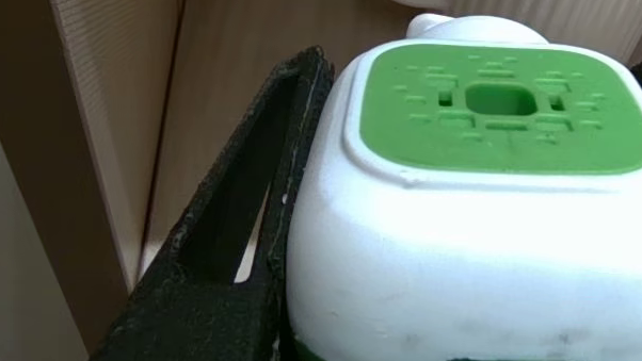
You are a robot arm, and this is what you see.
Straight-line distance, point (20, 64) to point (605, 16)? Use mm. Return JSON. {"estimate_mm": 198}
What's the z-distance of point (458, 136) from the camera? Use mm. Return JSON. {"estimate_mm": 79}
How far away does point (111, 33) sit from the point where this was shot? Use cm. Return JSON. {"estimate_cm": 17}
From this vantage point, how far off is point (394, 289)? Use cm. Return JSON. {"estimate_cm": 7}
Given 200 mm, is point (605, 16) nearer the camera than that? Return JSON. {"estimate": false}
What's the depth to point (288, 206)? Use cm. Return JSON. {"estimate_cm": 9}
